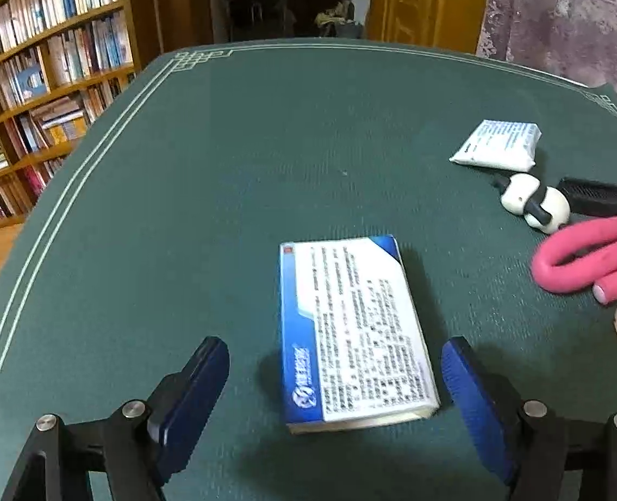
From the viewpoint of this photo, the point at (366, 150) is 9.2 inches away.
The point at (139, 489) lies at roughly 1.8 inches from the camera.
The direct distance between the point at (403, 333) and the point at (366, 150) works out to 6.0 inches.
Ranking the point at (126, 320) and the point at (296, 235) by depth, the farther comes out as the point at (296, 235).
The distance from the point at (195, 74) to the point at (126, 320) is 12.2 inches.
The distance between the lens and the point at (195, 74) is 13.4 inches.
